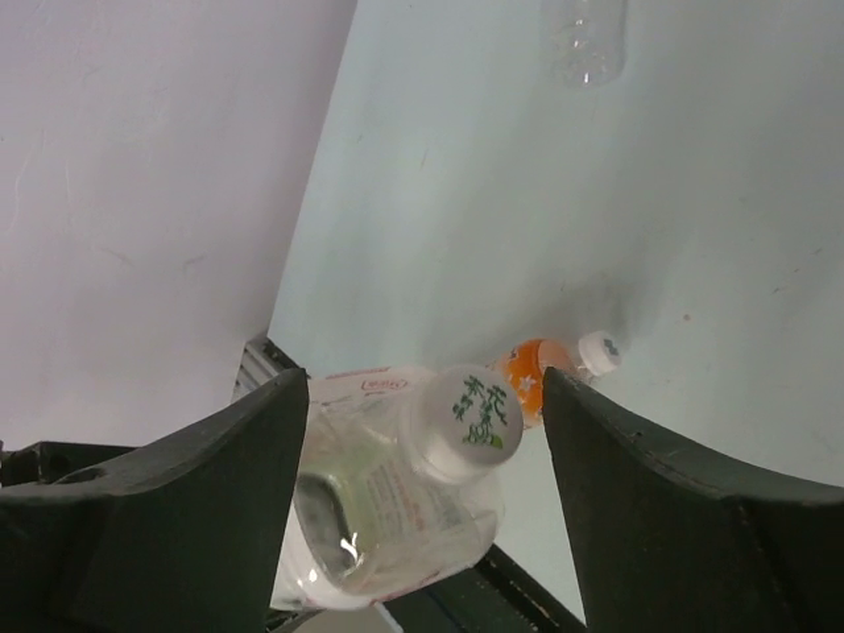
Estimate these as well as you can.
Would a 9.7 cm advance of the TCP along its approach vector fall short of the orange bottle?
Yes.
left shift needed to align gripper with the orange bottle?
No.
